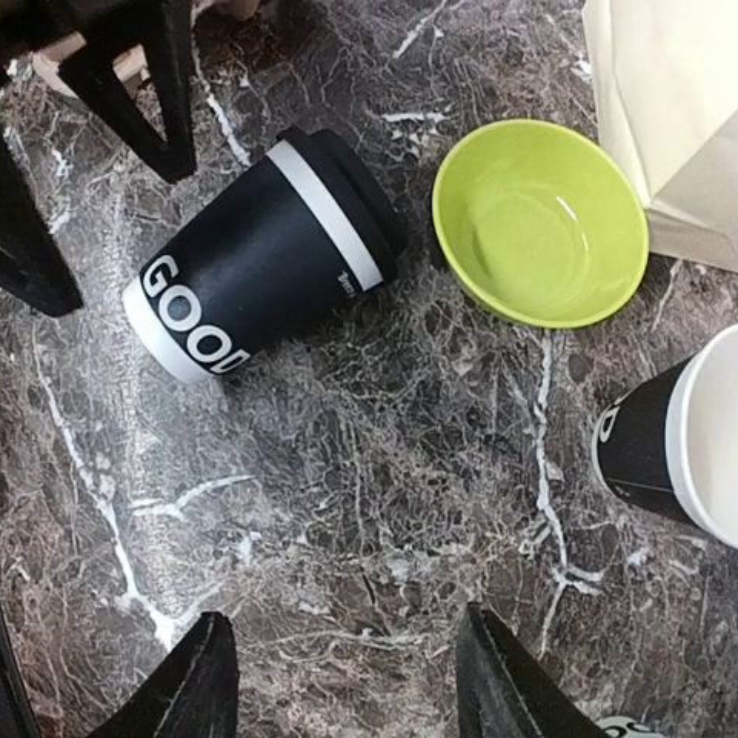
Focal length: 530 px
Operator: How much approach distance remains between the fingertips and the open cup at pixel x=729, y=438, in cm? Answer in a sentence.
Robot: Counting only the direction the gripper points, the open cup at pixel x=729, y=438 is ahead of the jaw tips by 7.2 cm.
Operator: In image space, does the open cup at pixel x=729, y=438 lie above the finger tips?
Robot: Yep.
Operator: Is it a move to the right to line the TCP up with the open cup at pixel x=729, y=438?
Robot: yep
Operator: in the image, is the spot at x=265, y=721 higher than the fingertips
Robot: Nope.
